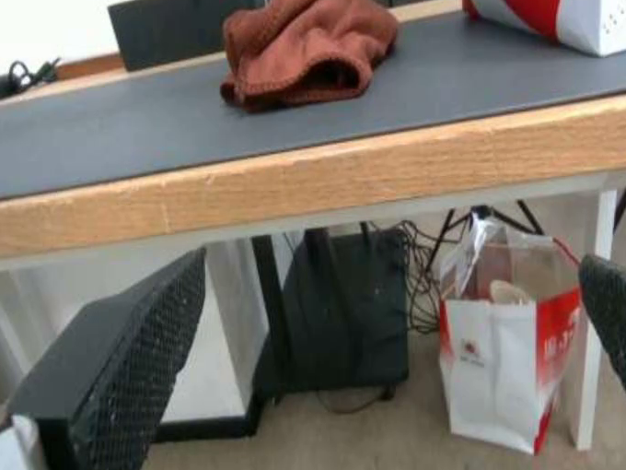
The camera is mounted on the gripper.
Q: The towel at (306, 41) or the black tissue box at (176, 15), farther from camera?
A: That would be the black tissue box.
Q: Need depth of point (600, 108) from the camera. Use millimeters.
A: About 181 millimeters.
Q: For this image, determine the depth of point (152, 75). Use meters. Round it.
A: Approximately 0.64 meters.
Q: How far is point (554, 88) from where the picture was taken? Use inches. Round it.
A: Roughly 8 inches.
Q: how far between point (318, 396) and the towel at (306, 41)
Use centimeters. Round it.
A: Just about 103 centimeters.
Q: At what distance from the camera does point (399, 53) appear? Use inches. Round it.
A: Its depth is about 15 inches.
